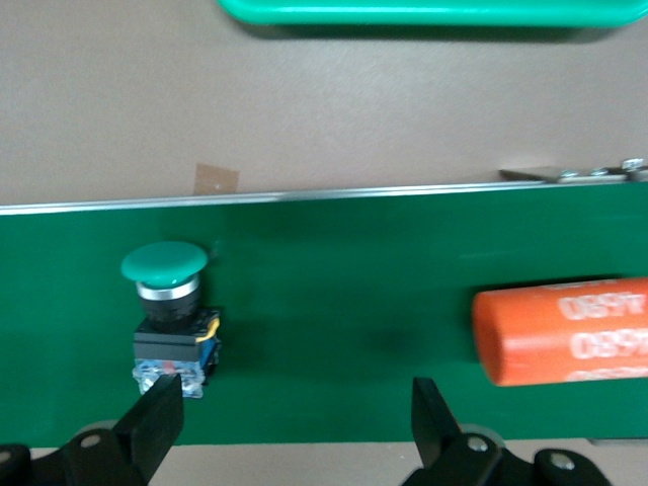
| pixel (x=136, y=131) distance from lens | 25.8 centimeters |
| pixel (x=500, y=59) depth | 23.8 centimeters |
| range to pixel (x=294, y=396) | 22.3 centimeters |
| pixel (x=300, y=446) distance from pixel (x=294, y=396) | 12.7 centimeters |
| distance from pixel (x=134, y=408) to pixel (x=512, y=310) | 16.2 centimeters |
